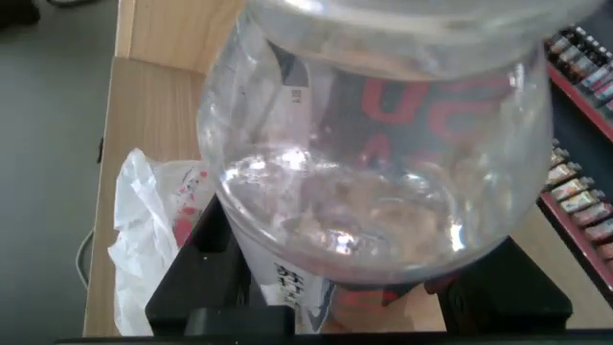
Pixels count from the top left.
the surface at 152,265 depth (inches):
13.4
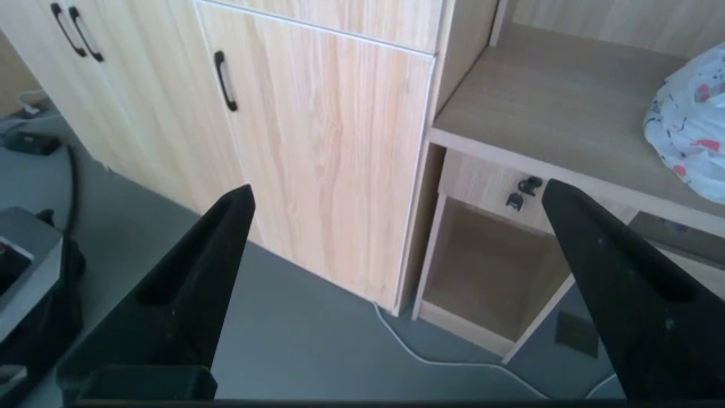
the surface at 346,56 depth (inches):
20.5
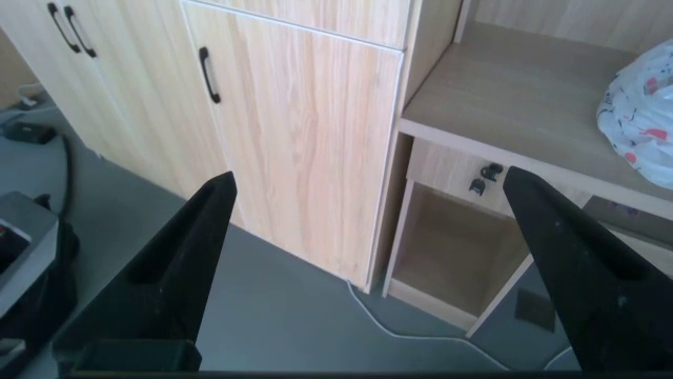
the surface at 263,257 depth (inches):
40.7
